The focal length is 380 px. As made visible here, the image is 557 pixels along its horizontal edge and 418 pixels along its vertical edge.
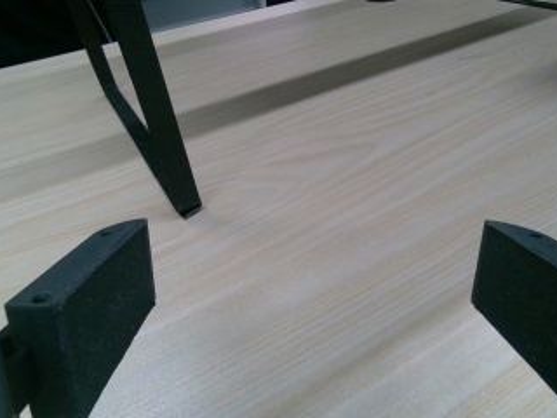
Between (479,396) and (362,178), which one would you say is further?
(362,178)

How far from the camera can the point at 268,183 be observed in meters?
0.301

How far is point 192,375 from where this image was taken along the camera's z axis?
0.188 meters

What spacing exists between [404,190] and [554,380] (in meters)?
0.212

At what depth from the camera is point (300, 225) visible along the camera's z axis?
0.862 ft

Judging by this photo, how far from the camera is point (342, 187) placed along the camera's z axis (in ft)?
0.953

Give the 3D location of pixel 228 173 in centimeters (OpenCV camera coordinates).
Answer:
(-4.1, -3.0, 31.5)

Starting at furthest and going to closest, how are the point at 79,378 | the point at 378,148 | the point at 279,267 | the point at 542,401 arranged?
the point at 378,148 > the point at 279,267 > the point at 542,401 > the point at 79,378

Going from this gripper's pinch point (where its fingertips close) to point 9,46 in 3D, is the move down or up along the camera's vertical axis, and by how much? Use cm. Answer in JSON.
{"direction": "up", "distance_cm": 75.6}

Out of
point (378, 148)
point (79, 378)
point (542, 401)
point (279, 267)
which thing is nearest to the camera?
point (79, 378)

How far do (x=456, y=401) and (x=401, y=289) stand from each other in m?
0.063

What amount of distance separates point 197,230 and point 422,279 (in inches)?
5.94

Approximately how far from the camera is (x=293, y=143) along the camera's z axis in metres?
0.341

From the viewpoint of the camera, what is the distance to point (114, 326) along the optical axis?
0.251 ft

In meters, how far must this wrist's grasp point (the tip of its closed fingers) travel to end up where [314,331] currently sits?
0.105

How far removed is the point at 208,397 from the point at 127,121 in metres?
0.313

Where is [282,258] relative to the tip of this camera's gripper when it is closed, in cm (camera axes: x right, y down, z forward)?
(-0.7, 2.4, 12.8)

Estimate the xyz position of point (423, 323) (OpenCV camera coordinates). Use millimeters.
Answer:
(77, 60, 199)

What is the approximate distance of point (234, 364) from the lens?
19.0 cm

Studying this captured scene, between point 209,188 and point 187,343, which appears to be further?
point 209,188

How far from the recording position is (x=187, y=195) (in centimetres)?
27.7

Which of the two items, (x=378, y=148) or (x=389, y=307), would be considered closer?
(x=389, y=307)

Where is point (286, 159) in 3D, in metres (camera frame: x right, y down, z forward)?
(0.007, -0.042, 0.324)

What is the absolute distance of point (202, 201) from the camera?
29.1cm

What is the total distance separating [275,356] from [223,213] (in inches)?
4.67

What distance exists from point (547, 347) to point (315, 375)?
0.122m

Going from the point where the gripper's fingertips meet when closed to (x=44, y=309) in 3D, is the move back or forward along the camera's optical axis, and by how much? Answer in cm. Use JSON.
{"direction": "back", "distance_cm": 5.4}
